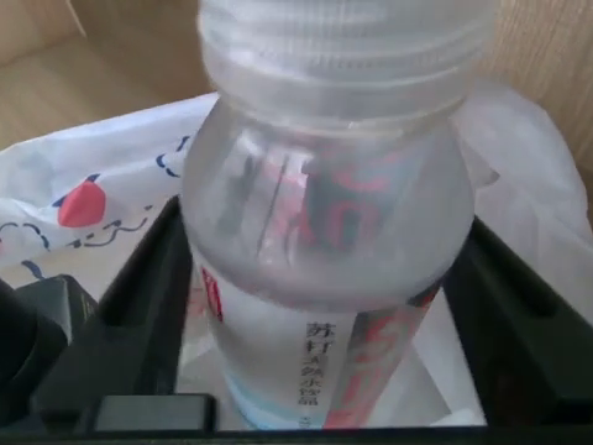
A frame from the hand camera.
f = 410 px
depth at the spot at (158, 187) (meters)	0.188
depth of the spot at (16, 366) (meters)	0.095
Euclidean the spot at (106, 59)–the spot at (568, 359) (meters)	0.480
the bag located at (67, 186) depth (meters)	0.185
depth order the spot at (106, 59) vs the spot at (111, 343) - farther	spot at (106, 59)
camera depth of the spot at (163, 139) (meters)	0.181
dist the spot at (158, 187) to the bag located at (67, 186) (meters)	0.043
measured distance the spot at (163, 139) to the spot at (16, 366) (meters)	0.113
